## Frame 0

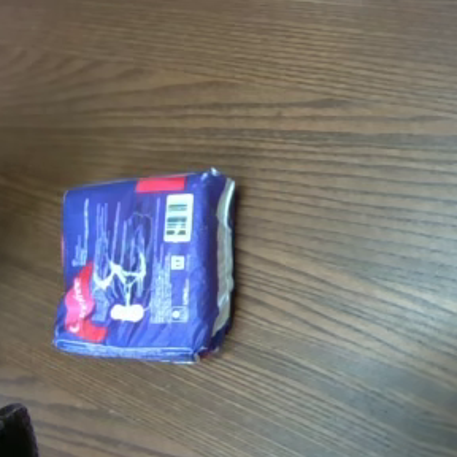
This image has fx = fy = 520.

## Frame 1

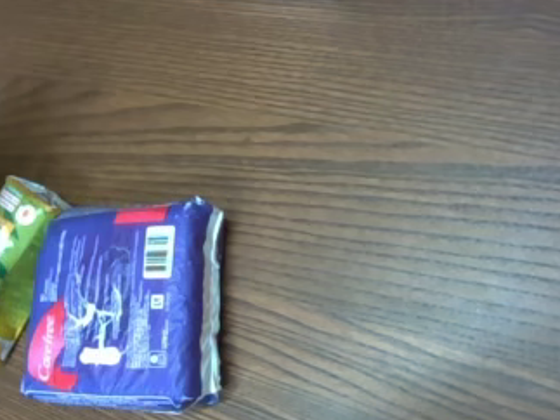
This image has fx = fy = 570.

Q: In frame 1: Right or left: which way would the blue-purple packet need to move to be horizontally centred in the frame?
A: Right
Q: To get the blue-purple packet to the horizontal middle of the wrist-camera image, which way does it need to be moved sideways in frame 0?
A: Right
